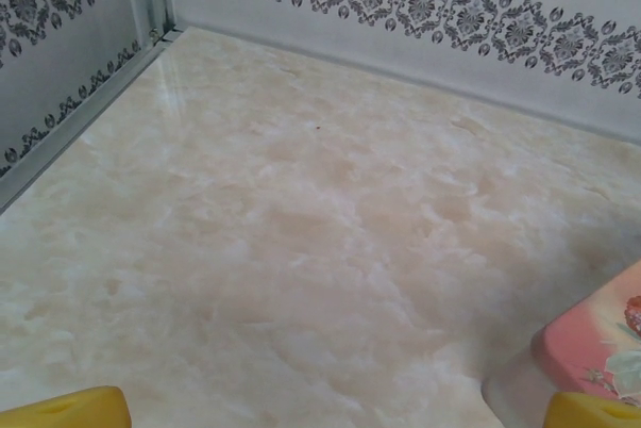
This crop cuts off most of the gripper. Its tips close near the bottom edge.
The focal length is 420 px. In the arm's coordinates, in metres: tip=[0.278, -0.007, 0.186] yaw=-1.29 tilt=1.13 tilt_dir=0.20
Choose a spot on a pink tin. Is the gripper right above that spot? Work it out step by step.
Pink tin: pixel (612, 348)
Going straight down, the gripper lands: below the image
Offset right in the image ≈ 0.167 m
Offset up in the image ≈ 0.071 m
Image right, in the arm's axes = (cos(yaw), sin(yaw)) = (cos(-1.29), sin(-1.29)) = (0.277, -0.961)
Image up, in the arm's axes = (-sin(yaw), cos(yaw)) = (0.961, 0.277)
Move = offset right × image right + offset up × image up = 0.167 × (0.277, -0.961) + 0.071 × (0.961, 0.277) = (0.114, -0.141) m
Goal = tip + move = (0.278, -0.007) + (0.114, -0.141) = (0.392, -0.148) m
Length of the move = √(0.114² + (-0.141)²) = 0.181 m
Lined up (within 0.02 m)? 0.181 ≥ 0.02, so no
